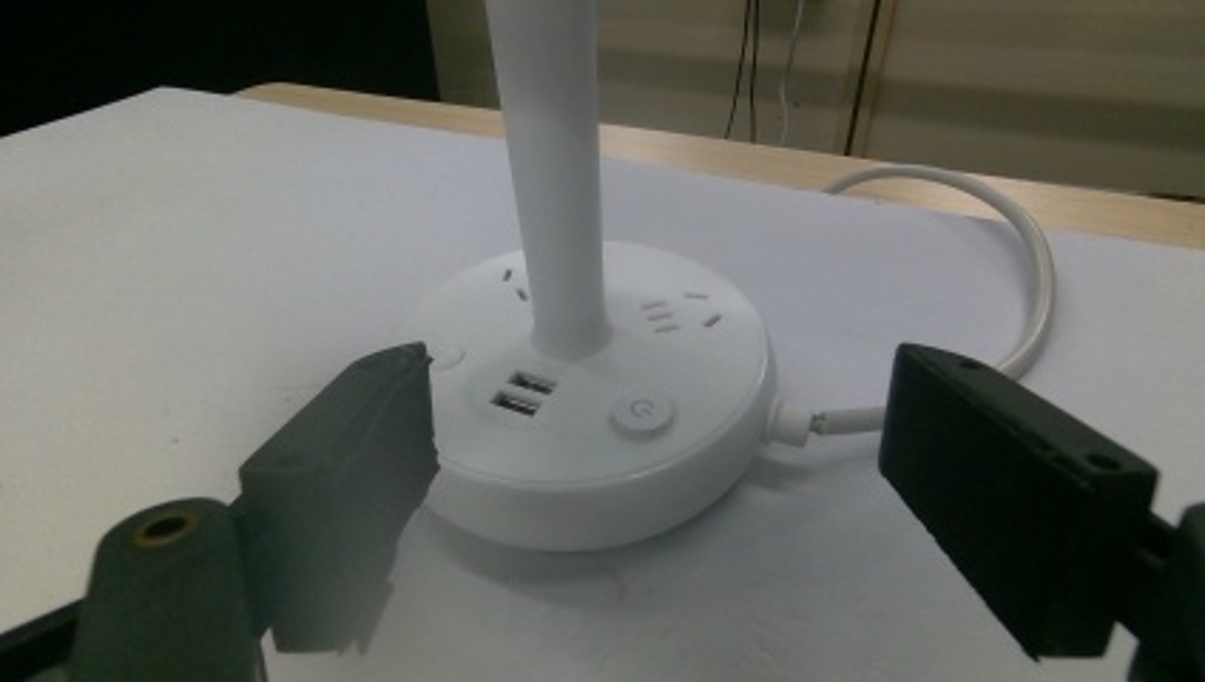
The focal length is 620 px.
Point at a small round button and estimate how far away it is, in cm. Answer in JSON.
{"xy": [640, 410], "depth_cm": 15.3}
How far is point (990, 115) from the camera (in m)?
1.166
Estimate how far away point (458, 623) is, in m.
0.145
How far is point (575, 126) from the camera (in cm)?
13.7
